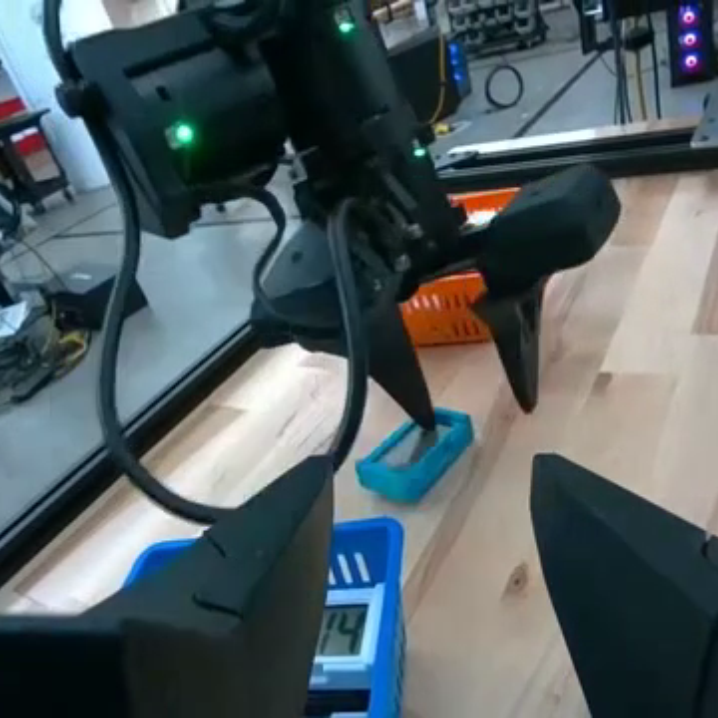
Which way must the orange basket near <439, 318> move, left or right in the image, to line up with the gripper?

left

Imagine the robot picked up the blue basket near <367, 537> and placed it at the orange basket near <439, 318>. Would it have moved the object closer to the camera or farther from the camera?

farther

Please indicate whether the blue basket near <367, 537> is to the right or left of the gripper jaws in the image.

left

